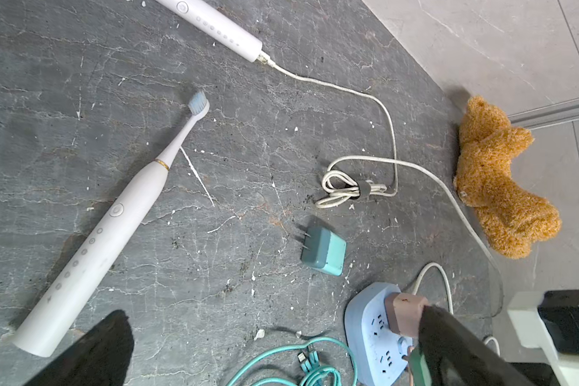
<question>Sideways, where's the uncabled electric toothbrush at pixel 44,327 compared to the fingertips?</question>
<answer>Left 5.6 inches</answer>
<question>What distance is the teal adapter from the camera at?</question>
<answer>About 13.0 inches</answer>
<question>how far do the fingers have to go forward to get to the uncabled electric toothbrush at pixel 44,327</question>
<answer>About 2.3 inches</answer>
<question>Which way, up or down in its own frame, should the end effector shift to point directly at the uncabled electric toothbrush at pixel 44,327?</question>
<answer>Down</answer>
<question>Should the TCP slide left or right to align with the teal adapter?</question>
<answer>Right</answer>
